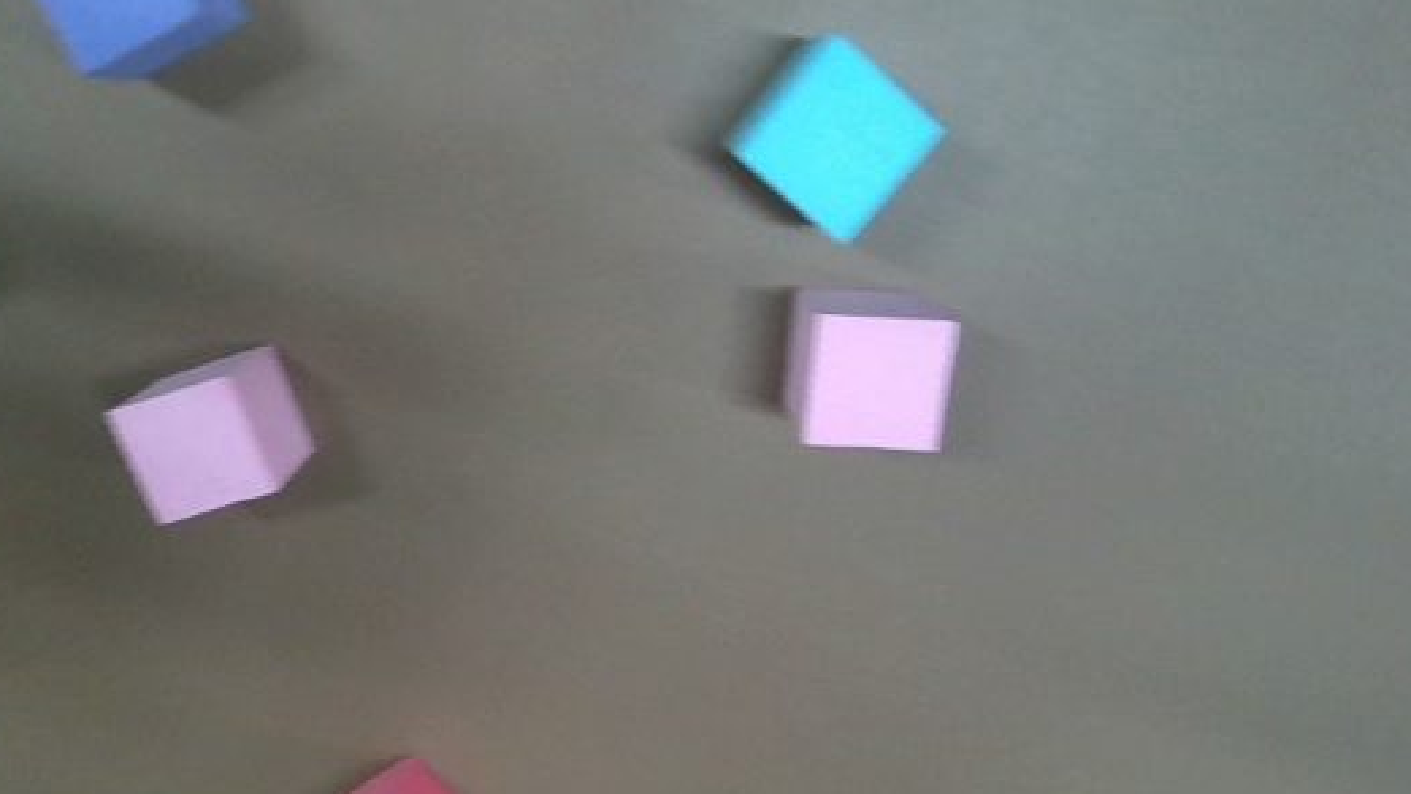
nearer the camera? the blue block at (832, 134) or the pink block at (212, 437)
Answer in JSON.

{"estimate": "blue block"}

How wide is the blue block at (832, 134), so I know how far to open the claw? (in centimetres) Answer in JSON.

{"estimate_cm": 6.7}

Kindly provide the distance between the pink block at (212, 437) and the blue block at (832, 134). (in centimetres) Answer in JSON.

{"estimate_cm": 30.5}

